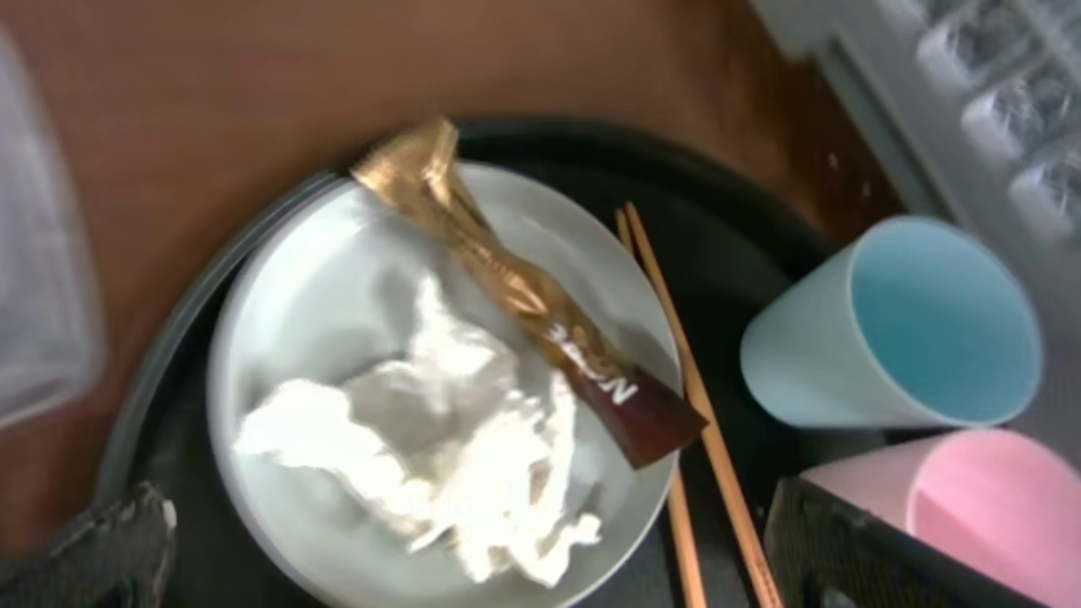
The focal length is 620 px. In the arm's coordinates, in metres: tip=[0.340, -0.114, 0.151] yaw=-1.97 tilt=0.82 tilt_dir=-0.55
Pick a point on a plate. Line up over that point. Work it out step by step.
Plate: pixel (314, 320)
Where the gripper would land: (404, 516)
Offset right in the picture ≈ -0.042 m
Offset up in the picture ≈ 0.078 m
Picture right, in the arm's axes = (cos(yaw), sin(yaw)) = (cos(-1.97), sin(-1.97)) = (-0.389, -0.921)
Picture up, in the arm's axes = (-sin(yaw), cos(yaw)) = (0.921, -0.389)
Move = offset right × picture right + offset up × picture up = -0.042 × (-0.389, -0.921) + 0.078 × (0.921, -0.389) = (0.088, 0.008) m
Target = tip + move = (0.340, -0.114) + (0.088, 0.008) = (0.428, -0.106) m
Distance to move = √(0.088² + 0.008²) = 0.088 m
Lined up already (within 0.02 m)? 0.088 ≥ 0.02, so no
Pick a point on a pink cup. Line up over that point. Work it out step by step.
Pink cup: pixel (973, 487)
Where the gripper would land: (404, 516)
Offset right in the picture ≈ 0.211 m
Offset up in the picture ≈ 0.012 m
Picture right, in the arm's axes = (cos(yaw), sin(yaw)) = (cos(-1.97), sin(-1.97)) = (-0.389, -0.921)
Picture up, in the arm's axes = (-sin(yaw), cos(yaw)) = (0.921, -0.389)
Move = offset right × picture right + offset up × picture up = 0.211 × (-0.389, -0.921) + 0.012 × (0.921, -0.389) = (-0.071, -0.199) m
Target = tip + move = (0.340, -0.114) + (-0.071, -0.199) = (0.269, -0.313) m
Distance to move = √((-0.071)² + (-0.199)²) = 0.211 m
Lined up already (within 0.02 m)? 0.211 ≥ 0.02, so no
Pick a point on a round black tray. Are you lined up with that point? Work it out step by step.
Round black tray: pixel (736, 247)
Where the gripper would land: (404, 516)
Offset right in the picture ≈ 0.165 m
Offset up in the picture ≈ 0.133 m
Picture right, in the arm's axes = (cos(yaw), sin(yaw)) = (cos(-1.97), sin(-1.97)) = (-0.389, -0.921)
Picture up, in the arm's axes = (-sin(yaw), cos(yaw)) = (0.921, -0.389)
Move = offset right × picture right + offset up × picture up = 0.165 × (-0.389, -0.921) + 0.133 × (0.921, -0.389) = (0.058, -0.204) m
Target = tip + move = (0.340, -0.114) + (0.058, -0.204) = (0.398, -0.318) m
Distance to move = √(0.058² + (-0.204)²) = 0.212 m
Lined up (within 0.02 m)? 0.212 ≥ 0.02, so no
